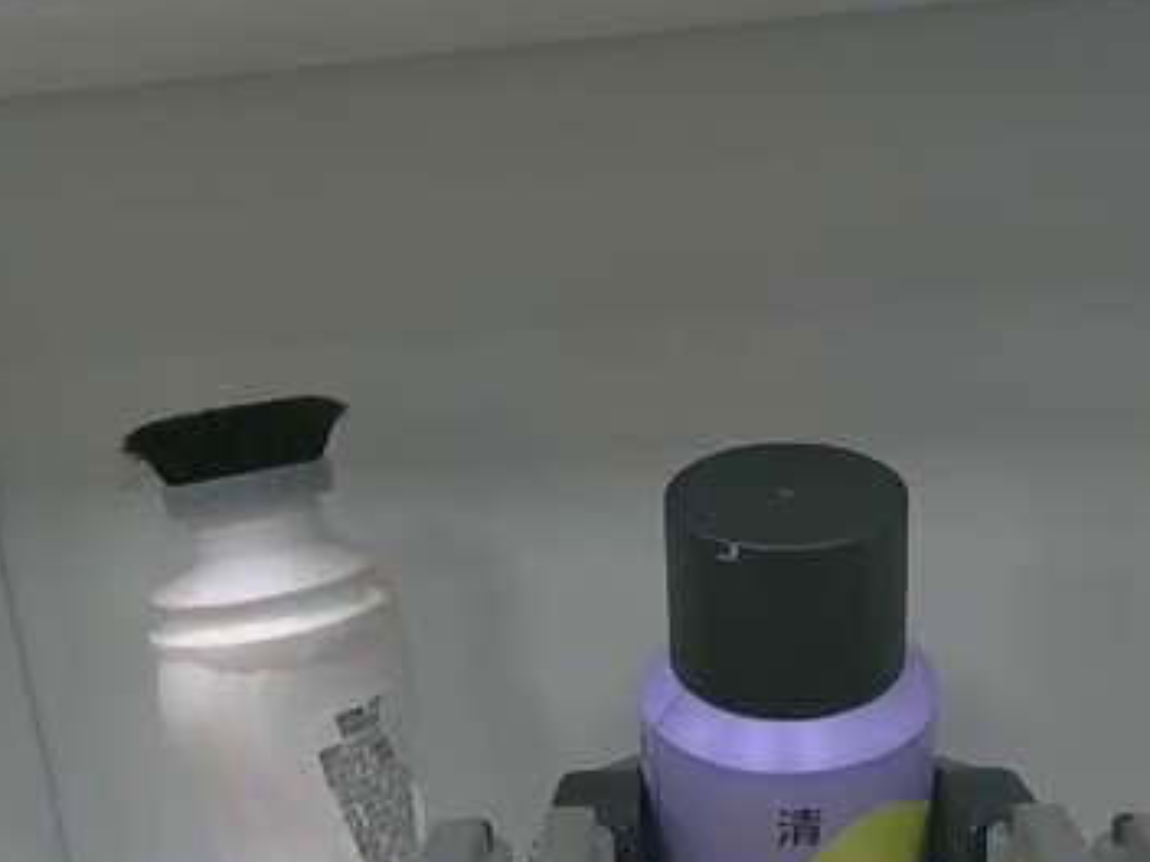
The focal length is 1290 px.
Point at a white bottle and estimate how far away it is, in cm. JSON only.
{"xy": [282, 674], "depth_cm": 20.2}
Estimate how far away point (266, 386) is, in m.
0.257
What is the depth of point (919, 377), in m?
0.248
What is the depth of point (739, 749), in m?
0.178
